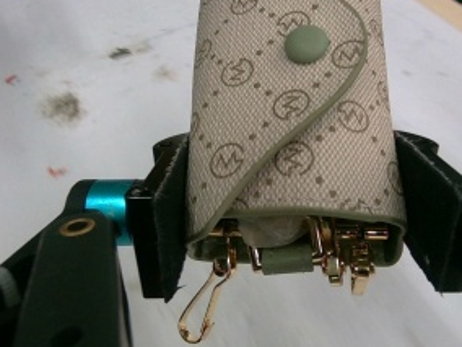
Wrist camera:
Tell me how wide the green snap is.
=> 1.0 cm.
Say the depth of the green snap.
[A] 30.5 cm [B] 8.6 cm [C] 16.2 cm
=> [B]
